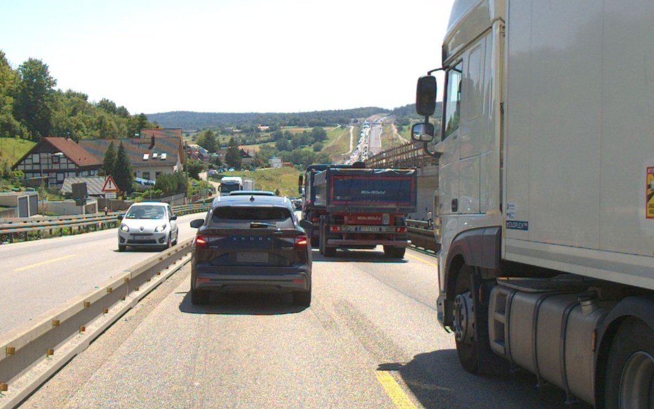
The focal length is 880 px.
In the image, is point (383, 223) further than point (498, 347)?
Yes

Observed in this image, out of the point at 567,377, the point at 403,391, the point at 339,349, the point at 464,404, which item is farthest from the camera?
the point at 339,349

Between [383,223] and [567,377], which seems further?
[383,223]

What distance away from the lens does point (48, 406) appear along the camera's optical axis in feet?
21.2

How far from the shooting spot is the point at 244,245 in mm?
12233

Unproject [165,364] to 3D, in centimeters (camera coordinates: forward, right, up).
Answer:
(820, -152, -144)

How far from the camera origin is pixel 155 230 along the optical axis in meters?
27.9

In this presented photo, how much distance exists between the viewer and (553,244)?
587cm

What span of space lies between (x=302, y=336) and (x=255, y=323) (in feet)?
4.20

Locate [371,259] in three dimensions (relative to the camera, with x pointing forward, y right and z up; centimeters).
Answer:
(2498, 125, -147)

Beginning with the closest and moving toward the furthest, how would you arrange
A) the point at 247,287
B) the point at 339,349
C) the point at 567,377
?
1. the point at 567,377
2. the point at 339,349
3. the point at 247,287

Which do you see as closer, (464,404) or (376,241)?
(464,404)

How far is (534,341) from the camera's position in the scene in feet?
21.3

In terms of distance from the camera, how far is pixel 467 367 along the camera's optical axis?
8.43 meters

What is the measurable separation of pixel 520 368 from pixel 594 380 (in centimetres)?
195

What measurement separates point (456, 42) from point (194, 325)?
4.57 metres

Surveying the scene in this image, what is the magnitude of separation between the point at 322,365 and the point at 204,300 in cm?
475

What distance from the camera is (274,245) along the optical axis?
1221 centimetres

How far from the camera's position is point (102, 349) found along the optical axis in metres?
9.01

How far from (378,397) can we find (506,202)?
70.7 inches

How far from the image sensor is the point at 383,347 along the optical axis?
9522mm

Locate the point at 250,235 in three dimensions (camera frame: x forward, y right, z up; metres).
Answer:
(12.12, -1.05, -0.41)

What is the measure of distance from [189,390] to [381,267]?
14.6 metres
